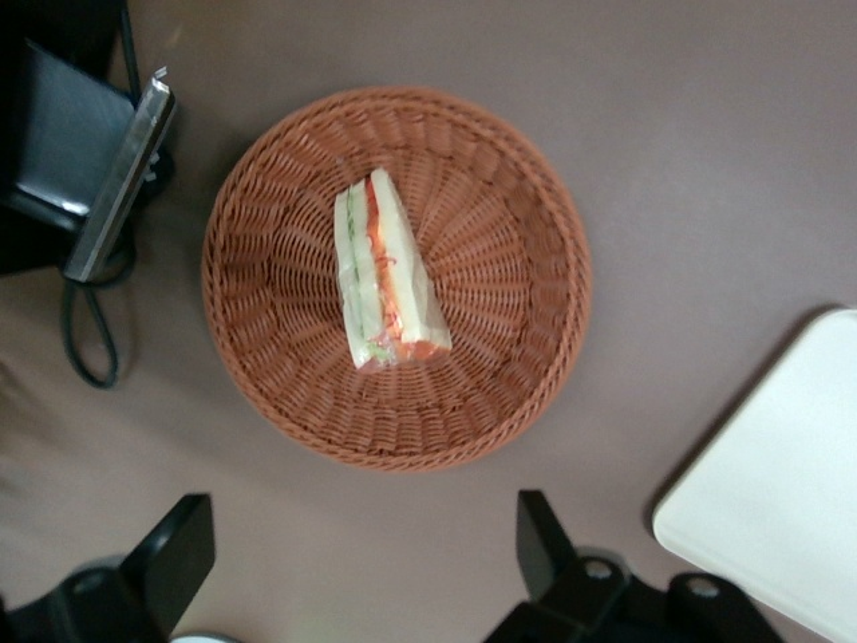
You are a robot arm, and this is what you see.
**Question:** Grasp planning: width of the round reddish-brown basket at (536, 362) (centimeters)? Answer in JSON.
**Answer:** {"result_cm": 29.1}

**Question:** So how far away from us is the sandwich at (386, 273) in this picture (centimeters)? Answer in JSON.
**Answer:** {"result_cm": 34.3}

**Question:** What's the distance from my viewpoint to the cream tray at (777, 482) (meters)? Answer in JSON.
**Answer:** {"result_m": 0.465}

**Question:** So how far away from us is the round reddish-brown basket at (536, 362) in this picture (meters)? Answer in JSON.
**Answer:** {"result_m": 0.410}

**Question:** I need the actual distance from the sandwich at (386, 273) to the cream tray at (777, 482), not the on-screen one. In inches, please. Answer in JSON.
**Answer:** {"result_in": 15.8}

